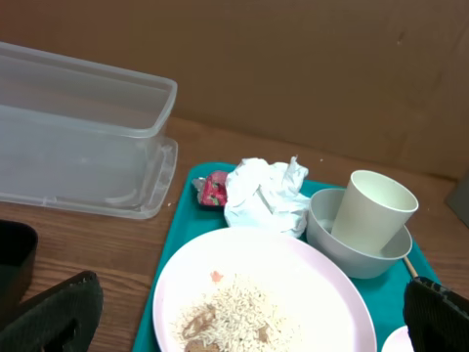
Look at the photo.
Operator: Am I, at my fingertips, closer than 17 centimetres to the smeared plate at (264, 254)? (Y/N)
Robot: N
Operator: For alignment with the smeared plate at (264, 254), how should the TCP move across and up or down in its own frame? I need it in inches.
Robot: 0.4 to the right / 5.8 down
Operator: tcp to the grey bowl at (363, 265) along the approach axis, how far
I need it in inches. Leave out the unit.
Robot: 7.2
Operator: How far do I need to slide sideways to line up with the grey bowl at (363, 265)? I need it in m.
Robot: 0.113 to the right
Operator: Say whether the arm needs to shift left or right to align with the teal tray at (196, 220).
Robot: left
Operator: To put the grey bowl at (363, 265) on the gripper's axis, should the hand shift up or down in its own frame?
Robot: down
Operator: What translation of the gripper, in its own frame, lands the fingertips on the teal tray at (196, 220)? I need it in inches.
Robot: 2.6 to the left / 5.2 down / 9.2 forward
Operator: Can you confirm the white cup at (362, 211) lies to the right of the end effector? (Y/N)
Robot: Y
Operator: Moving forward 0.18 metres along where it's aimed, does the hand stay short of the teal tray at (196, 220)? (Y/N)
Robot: Y
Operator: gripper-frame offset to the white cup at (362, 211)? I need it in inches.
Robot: 4.3 to the right / 4.1 down / 8.2 forward
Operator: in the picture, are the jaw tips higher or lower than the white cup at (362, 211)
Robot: lower
